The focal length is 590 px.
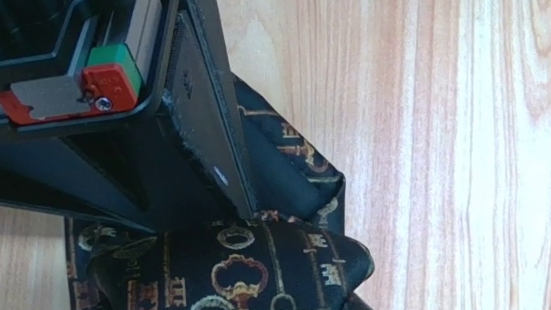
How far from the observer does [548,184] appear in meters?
0.19

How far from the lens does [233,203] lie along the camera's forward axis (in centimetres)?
13.3

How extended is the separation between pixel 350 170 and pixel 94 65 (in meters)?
0.11

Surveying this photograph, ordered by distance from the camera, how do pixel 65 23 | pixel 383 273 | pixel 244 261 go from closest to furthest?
pixel 65 23 → pixel 244 261 → pixel 383 273

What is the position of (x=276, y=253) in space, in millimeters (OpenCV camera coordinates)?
(0, 20, 121)

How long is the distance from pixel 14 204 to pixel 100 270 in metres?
0.03

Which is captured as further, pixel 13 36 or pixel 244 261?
pixel 244 261

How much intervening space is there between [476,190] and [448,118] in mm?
24

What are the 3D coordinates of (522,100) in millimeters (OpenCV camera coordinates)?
(78, -17, 195)

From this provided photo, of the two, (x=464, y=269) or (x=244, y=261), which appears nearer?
(x=244, y=261)

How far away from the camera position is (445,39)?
0.19m

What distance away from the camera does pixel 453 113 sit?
191mm

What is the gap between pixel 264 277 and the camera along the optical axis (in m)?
0.12

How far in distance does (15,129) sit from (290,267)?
5.9cm

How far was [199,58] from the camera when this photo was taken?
4.59 inches

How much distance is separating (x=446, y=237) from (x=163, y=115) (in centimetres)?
11.8

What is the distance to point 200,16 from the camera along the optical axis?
12.1cm

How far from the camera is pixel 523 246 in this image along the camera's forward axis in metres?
0.19

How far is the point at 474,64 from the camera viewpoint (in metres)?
0.19

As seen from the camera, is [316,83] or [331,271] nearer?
[331,271]

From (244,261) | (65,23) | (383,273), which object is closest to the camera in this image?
(65,23)

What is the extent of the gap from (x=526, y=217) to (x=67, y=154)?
0.14 meters

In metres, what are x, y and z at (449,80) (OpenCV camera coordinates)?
(0.054, -0.023, 0.192)
